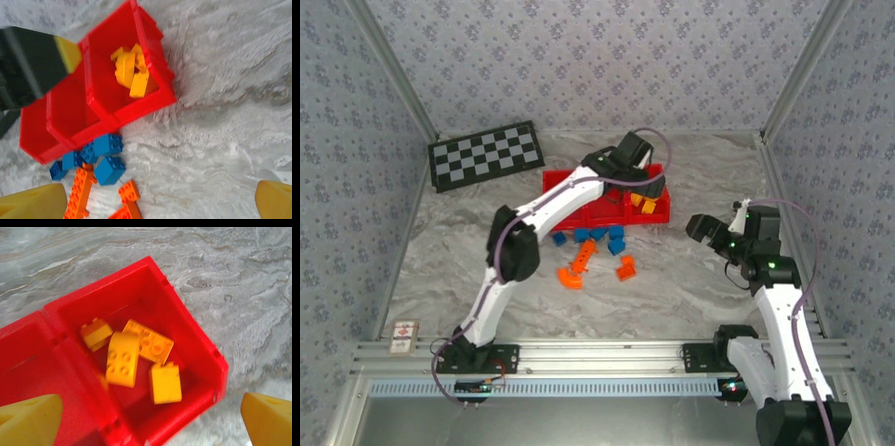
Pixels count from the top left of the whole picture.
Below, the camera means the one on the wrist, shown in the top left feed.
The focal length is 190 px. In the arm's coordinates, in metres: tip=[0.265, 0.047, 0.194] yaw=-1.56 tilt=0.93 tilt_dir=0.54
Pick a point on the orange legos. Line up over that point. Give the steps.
Orange legos: pixel (81, 194)
Spot straight below the gripper: (242, 184)
Offset right in the image ≈ -0.283 m
Offset up in the image ≈ -0.017 m
Image right, in the arm's axes = (cos(yaw), sin(yaw)) = (cos(-1.56), sin(-1.56)) = (0.011, -1.000)
Image up, in the arm's axes = (-sin(yaw), cos(yaw)) = (1.000, 0.011)
Move = offset right × image right + offset up × image up = -0.283 × (0.011, -1.000) + (-0.017) × (1.000, 0.011) = (-0.020, 0.283) m
Target = tip + move = (0.265, 0.047) + (-0.020, 0.283) = (0.245, 0.330) m
Distance to move = √((-0.020)² + 0.283²) = 0.284 m
Lined up before the move (within 0.02 m)? 0.284 ≥ 0.02, so no
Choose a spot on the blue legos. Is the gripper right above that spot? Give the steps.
Blue legos: pixel (106, 153)
Spot straight below the gripper: (242, 184)
Offset right in the image ≈ -0.209 m
Offset up in the image ≈ 0.053 m
Image right, in the arm's axes = (cos(yaw), sin(yaw)) = (cos(-1.56), sin(-1.56)) = (0.011, -1.000)
Image up, in the arm's axes = (-sin(yaw), cos(yaw)) = (1.000, 0.011)
Move = offset right × image right + offset up × image up = -0.209 × (0.011, -1.000) + 0.053 × (1.000, 0.011) = (0.051, 0.210) m
Target = tip + move = (0.265, 0.047) + (0.051, 0.210) = (0.316, 0.257) m
Distance to move = √(0.051² + 0.210²) = 0.216 m
Lined up (within 0.02 m)? 0.216 ≥ 0.02, so no
